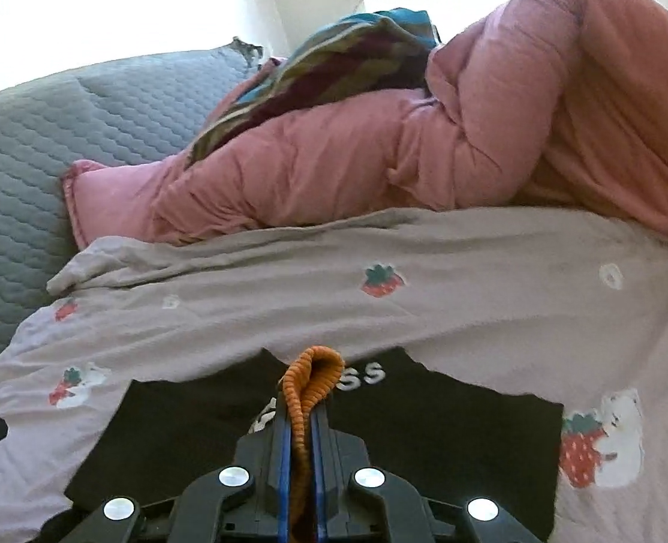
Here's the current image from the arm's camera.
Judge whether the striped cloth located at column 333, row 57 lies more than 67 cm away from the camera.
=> No
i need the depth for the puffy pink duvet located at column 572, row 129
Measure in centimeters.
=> Approx. 41.9 cm
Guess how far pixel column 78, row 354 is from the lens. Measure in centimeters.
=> Approx. 43.0 cm
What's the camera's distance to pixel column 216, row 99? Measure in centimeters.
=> Approx. 132.2 cm
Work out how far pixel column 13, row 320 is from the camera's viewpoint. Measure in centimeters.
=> Approx. 56.9 cm
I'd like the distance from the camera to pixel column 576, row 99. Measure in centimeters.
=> Approx. 39.1 cm
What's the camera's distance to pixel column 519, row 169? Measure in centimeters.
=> Approx. 42.7 cm
